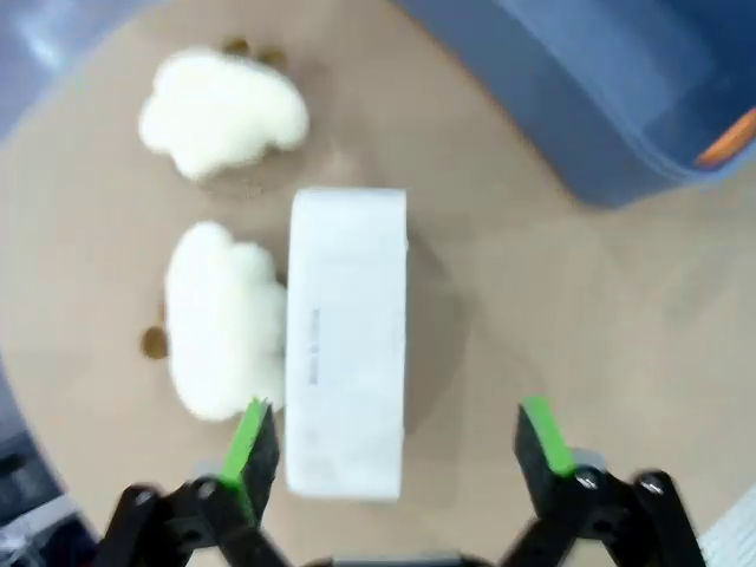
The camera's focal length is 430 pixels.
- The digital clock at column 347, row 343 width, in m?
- I'd put it at 0.05 metres.
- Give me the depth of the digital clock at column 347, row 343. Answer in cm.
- 17 centimetres or so.
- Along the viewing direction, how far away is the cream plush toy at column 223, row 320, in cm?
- Roughly 20 centimetres from the viewpoint.
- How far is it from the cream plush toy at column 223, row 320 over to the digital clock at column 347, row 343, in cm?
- Roughly 7 centimetres in a straight line.
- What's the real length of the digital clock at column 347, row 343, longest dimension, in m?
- It comes to about 0.13 metres.
